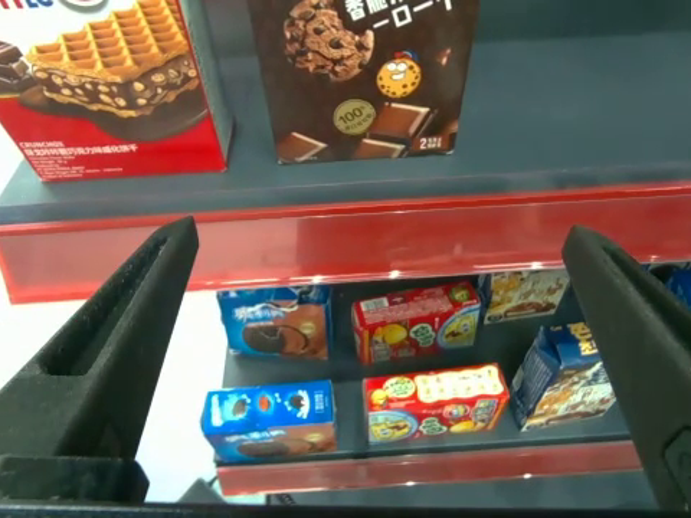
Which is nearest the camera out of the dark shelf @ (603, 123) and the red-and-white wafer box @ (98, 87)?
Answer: red-and-white wafer box
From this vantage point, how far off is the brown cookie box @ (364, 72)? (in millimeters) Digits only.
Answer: 204
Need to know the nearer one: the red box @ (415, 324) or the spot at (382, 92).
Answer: spot at (382, 92)
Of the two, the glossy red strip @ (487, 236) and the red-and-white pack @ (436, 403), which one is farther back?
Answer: red-and-white pack
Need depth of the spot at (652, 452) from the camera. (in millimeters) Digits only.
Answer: 88
